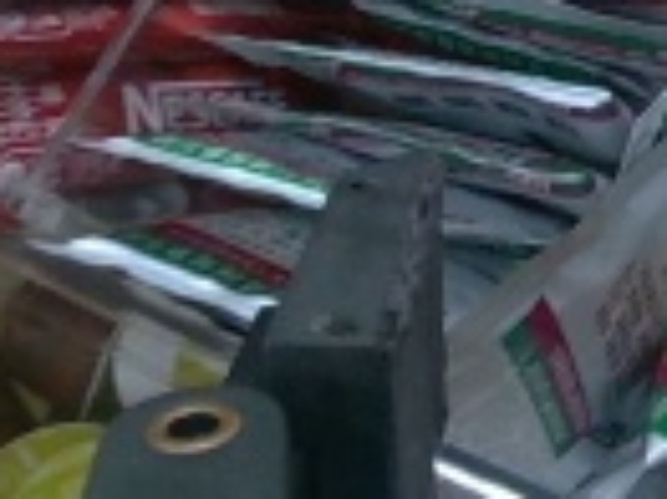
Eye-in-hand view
[INFO] d(the surface at <343, 38>, the surface at <43, 267>): 2.4 inches.
[INFO] the surface at <572, 17> depth (from camera): 6.4 inches.
[INFO] which nearer the surface at <633, 450> vs the surface at <99, 226>: The surface at <633, 450>.
[INFO] range the surface at <572, 17> to the surface at <53, 170>: 3.2 inches.
[INFO] the surface at <53, 170> range from camera: 6.9 inches.
